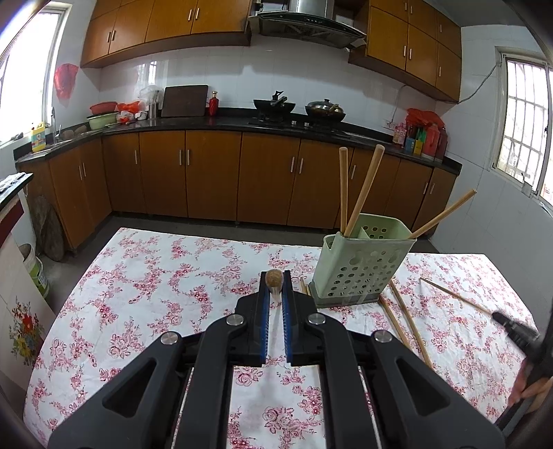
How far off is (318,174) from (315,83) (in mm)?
909

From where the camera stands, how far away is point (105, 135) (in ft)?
3.665

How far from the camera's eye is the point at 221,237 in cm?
149.3

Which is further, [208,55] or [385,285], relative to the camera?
[208,55]

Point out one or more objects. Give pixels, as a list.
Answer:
- round-ended wooden stick (274, 278)

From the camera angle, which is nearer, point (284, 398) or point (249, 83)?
point (284, 398)

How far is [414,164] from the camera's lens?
1382mm

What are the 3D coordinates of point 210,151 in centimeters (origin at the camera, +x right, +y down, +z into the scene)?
(-42.7, -47.5, 129.3)

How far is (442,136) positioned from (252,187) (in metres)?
1.834

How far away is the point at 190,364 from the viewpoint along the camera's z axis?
6.0 cm

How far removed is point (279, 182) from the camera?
1441 mm

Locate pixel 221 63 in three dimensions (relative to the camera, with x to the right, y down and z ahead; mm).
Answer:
(-476, -1395, 1413)

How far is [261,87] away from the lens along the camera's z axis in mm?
1559

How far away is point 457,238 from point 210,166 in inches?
85.61

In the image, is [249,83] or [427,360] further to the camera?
[249,83]

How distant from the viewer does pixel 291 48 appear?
1.374 meters

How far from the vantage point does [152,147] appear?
4.033ft

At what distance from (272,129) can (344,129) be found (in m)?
0.885
